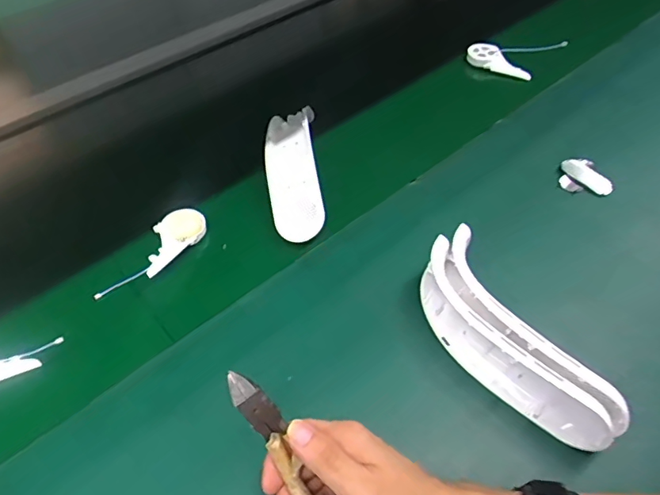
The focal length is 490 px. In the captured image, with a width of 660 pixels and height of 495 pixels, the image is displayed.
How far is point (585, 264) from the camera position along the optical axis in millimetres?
606

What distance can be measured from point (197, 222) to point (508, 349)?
0.320 m

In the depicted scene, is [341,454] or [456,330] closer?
[341,454]

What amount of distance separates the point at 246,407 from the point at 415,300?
19.8cm

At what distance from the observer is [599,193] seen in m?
0.530

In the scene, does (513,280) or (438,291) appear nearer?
(438,291)

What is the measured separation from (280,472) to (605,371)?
1.858ft

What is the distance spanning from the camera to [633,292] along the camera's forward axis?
599mm

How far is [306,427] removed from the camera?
0.304 meters

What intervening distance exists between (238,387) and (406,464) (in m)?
0.114

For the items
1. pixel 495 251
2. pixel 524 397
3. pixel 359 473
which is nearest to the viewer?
pixel 359 473

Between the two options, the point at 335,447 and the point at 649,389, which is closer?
the point at 335,447

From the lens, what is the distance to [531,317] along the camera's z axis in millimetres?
708

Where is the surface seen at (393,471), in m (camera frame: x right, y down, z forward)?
(0.037, 0.133, 0.290)

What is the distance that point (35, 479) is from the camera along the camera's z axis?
384mm

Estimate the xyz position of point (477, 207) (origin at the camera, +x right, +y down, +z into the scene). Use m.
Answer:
(0.187, -0.051, 0.623)

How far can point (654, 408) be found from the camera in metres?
0.682

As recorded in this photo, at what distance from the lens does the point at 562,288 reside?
2.137ft

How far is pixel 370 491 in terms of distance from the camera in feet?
0.921

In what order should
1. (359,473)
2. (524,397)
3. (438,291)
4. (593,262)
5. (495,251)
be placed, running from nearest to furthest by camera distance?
(359,473) < (524,397) < (438,291) < (593,262) < (495,251)

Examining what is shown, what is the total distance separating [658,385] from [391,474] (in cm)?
56.1

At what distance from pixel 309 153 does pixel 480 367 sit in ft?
0.907

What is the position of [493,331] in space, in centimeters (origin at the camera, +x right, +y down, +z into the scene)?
(12.5, 6.5, 37.6)
